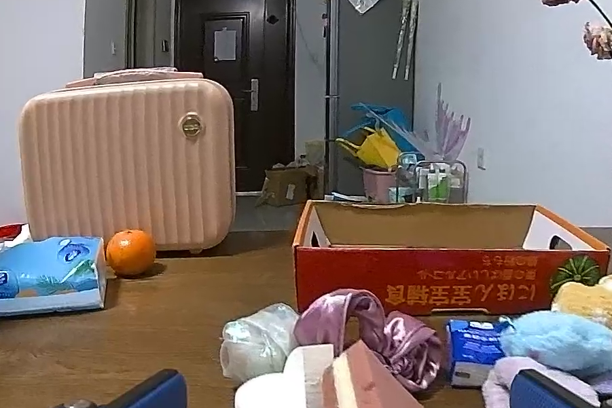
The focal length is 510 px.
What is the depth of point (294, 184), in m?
4.510
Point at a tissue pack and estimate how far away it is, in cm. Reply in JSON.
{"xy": [43, 273], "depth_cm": 46.0}
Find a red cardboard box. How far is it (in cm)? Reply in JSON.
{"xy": [449, 270], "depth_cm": 48.6}
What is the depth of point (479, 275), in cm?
48.9
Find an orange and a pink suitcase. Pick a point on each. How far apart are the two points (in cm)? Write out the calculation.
Orange: pixel (132, 252), depth ≈ 58.2 cm
Pink suitcase: pixel (128, 164), depth ≈ 62.1 cm
Offset in the image plane ≈ 11.9 cm
Depth offset = 62.1 - 58.2 = 3.9 cm
Total distance = sqrt(offset in the image plane^2 + depth offset^2) = sqrt(11.9^2 + 3.9^2) = 12.5 cm
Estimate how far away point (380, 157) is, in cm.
284.5
